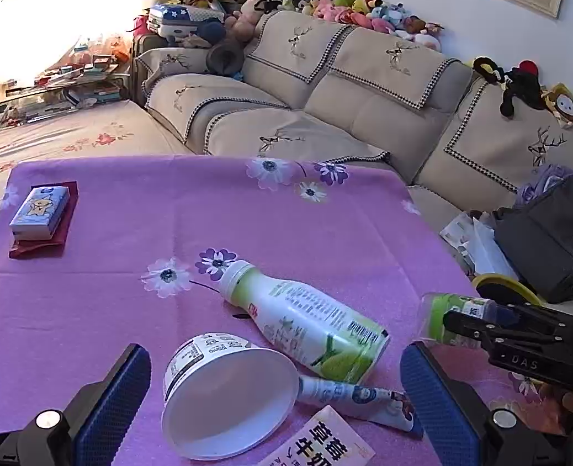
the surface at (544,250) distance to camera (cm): 72.8
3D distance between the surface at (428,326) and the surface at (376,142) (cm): 128.9
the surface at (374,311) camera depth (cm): 34.6
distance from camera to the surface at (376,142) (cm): 144.9
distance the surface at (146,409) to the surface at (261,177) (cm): 35.1
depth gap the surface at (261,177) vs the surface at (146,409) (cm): 27.3
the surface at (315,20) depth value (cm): 171.5
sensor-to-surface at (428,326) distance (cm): 29.0
